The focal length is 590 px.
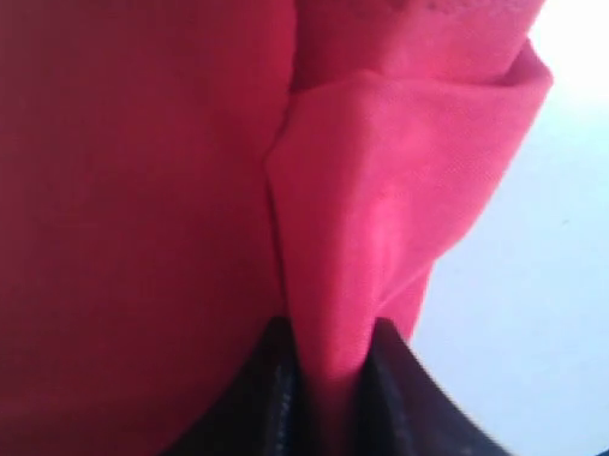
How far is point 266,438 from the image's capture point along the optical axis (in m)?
0.077

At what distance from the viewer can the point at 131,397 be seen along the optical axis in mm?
137

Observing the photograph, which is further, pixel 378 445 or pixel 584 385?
pixel 584 385

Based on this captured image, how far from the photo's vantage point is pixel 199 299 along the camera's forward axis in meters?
0.130

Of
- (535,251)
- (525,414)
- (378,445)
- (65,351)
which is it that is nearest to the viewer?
(378,445)

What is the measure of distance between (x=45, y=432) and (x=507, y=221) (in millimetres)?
152

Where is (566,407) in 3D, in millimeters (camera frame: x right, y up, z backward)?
(114, -78, -260)

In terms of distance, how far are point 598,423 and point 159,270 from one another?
9.29 inches

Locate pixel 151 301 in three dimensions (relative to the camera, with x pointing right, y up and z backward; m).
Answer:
(-0.033, -0.016, -0.131)

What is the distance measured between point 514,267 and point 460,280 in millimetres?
24

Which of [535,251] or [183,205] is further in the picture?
[535,251]

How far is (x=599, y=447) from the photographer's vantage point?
284 millimetres

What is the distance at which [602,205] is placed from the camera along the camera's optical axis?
8.68 inches

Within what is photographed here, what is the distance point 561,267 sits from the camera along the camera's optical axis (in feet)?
0.736

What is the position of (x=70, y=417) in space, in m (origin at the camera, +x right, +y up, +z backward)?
(-0.052, -0.042, -0.138)

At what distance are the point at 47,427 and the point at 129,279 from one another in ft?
0.133

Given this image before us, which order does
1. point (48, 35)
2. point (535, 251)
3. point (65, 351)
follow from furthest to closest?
1. point (535, 251)
2. point (65, 351)
3. point (48, 35)

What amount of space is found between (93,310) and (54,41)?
0.184ft

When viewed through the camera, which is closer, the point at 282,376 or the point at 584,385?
the point at 282,376

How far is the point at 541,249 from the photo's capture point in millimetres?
216

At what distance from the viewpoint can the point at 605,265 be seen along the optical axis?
235 millimetres

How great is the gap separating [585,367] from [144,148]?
0.711 feet

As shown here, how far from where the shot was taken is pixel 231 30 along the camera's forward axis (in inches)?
4.48
